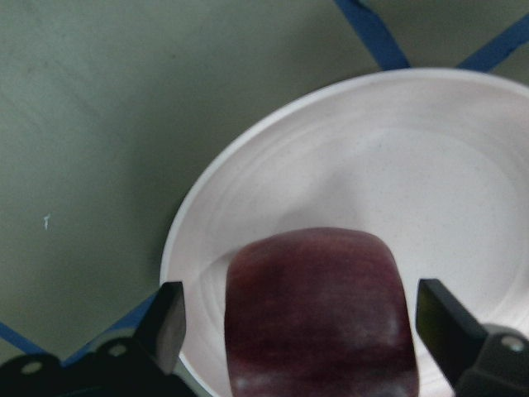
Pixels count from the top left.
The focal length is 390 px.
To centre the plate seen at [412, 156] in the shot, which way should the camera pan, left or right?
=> right
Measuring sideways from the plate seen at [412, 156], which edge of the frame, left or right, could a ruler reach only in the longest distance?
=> left
